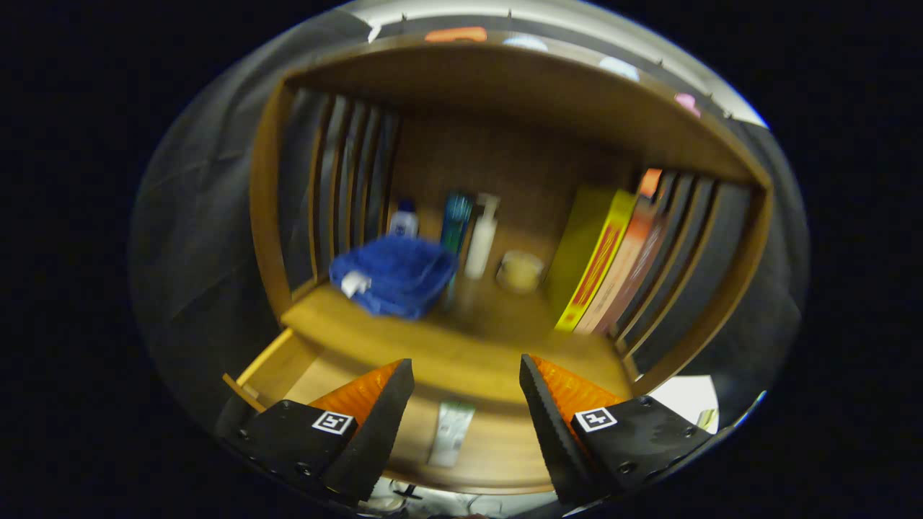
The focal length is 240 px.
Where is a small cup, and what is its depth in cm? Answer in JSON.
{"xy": [520, 265], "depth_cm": 48.0}
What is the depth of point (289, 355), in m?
0.268
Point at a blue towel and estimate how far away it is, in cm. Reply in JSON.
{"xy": [395, 271], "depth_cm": 36.5}
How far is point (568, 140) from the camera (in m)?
0.411
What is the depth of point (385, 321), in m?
0.341
